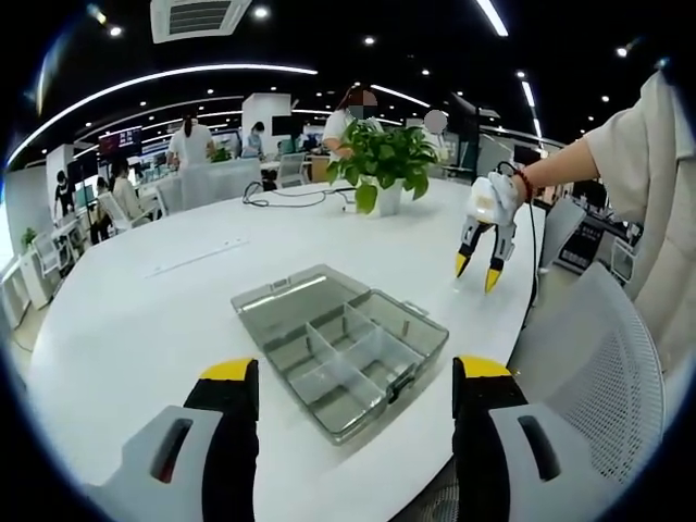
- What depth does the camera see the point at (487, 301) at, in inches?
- 13.5 in.
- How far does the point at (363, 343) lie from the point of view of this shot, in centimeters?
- 21.6 cm.
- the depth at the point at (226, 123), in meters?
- 4.703 m.
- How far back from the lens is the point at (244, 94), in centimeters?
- 407.7 cm.
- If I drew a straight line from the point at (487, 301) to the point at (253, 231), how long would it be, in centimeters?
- 59.1 cm.
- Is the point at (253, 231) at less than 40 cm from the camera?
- No.
